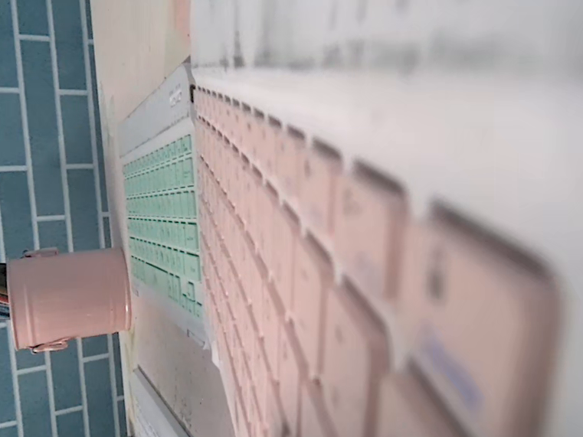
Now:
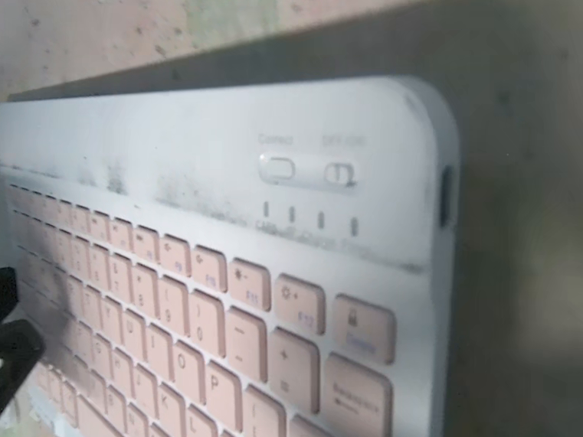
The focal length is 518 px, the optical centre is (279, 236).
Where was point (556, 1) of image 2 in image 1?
out of view
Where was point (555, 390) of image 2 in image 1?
out of view
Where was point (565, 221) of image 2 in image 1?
out of view
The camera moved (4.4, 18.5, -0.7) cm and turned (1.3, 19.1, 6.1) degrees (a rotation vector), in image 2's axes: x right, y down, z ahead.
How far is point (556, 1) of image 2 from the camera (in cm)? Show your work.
Match in image 1: out of view, so can't triangulate
Depth ≈ 8.3 cm
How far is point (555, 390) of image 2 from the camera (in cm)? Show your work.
Match in image 1: out of view, so can't triangulate
Depth ≈ 9.4 cm
